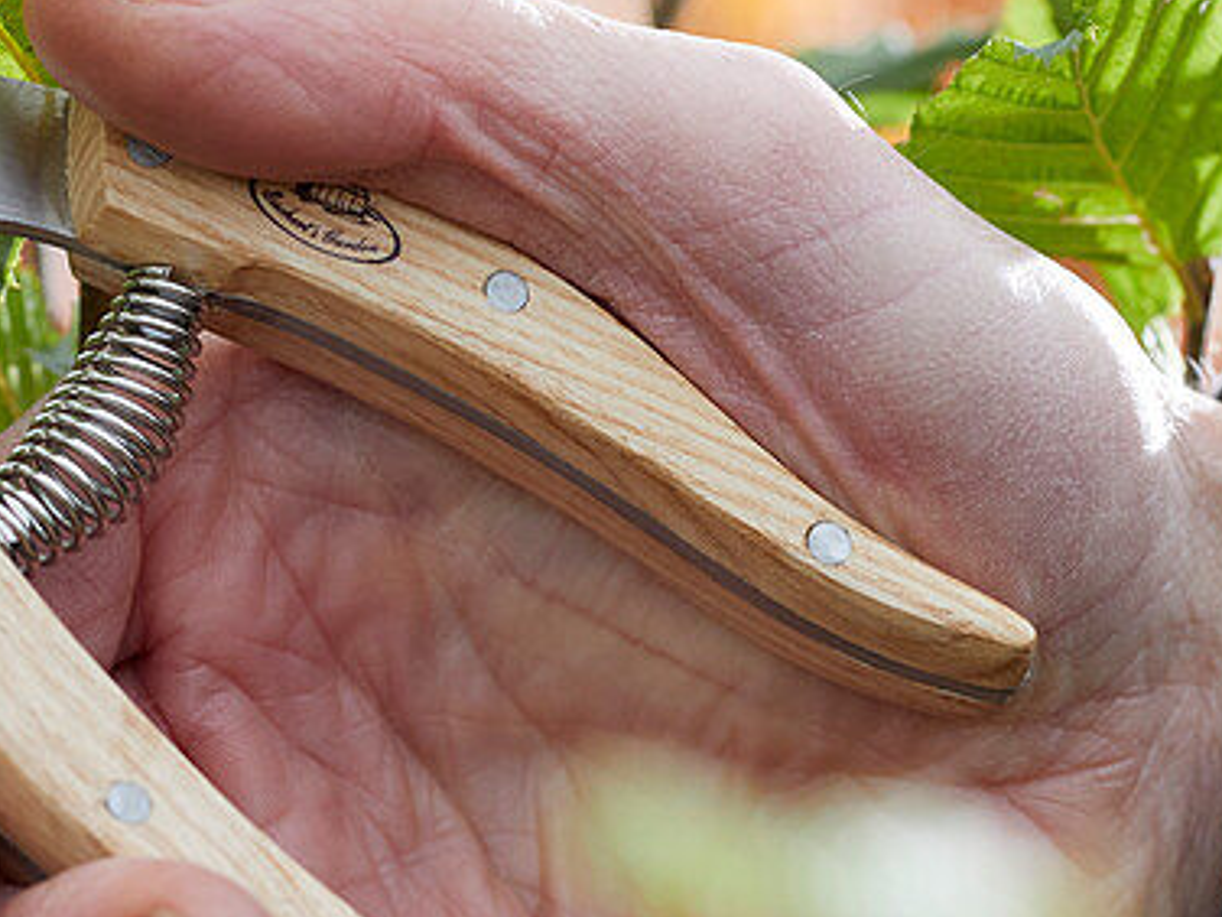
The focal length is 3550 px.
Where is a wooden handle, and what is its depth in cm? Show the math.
Location: (547, 411)
Edges: (73, 131), (1018, 681)
Span in the image = sqrt((1018 - 73)^2 + (681 - 131)^2) = 1093 px
Physical span: about 11.0 cm
Distance from the camera = focal length * physical span / span in the image = 3550 * 11.0 / 1093 = 35.7 cm
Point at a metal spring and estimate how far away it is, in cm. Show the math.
Location: (99, 424)
Edges: (14, 564), (190, 287)
Span in the image = sqrt((190 - 14)^2 + (564 - 287)^2) = 328 px
Physical span: about 3.1 cm
Distance from the camera = focal length * physical span / span in the image = 3550 * 3.1 / 328 = 33.6 cm
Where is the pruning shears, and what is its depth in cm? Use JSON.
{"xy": [173, 239], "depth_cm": 34.6}
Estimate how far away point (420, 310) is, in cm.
35.3
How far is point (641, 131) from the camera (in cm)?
36.1
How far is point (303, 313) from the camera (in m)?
0.357
